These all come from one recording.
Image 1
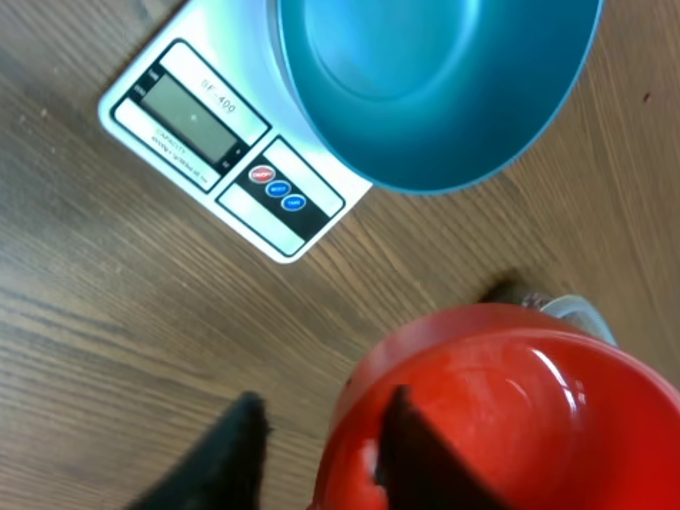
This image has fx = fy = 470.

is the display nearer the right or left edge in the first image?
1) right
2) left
2)
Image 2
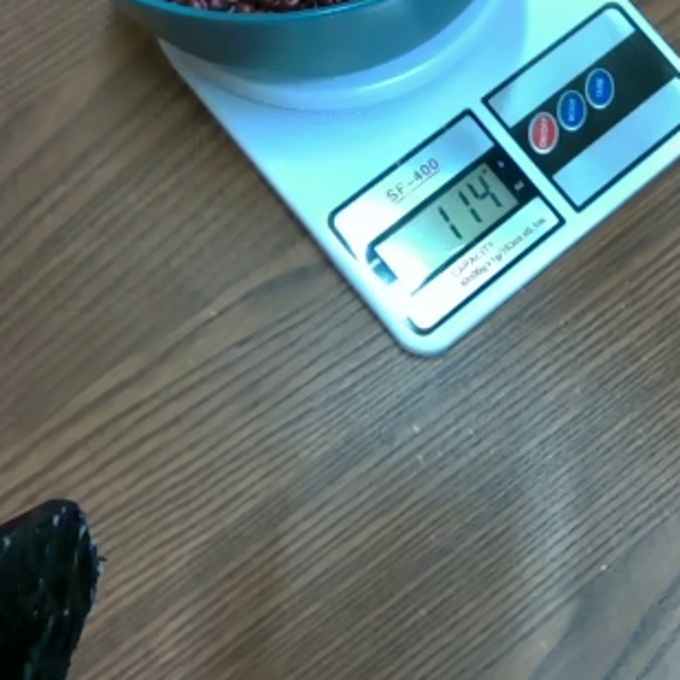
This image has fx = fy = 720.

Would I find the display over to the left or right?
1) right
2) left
1)
